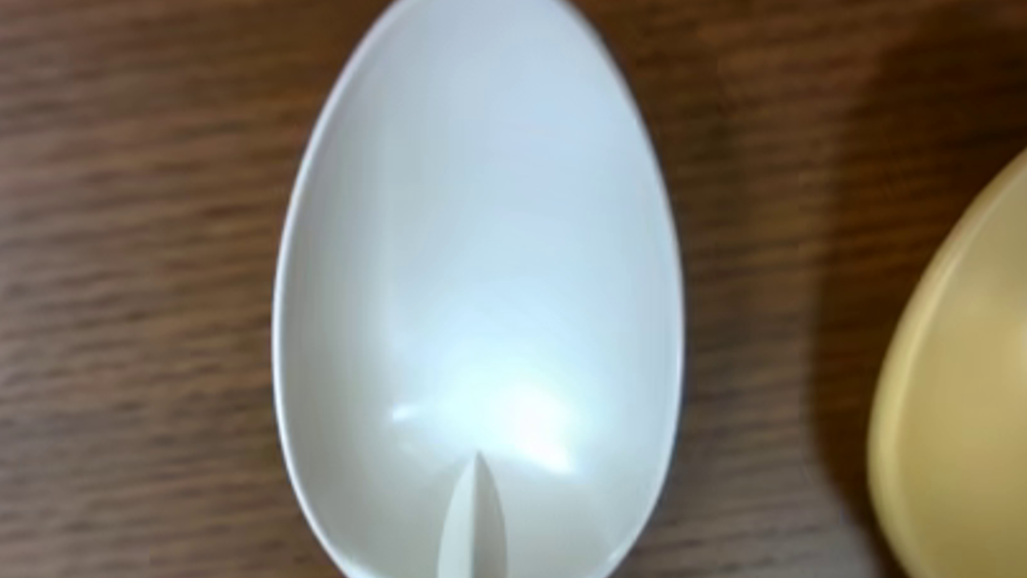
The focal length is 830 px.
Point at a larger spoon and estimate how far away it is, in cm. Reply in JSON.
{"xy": [477, 310], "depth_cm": 8.2}
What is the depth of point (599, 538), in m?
0.088
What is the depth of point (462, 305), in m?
0.082
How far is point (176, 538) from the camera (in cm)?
9.1
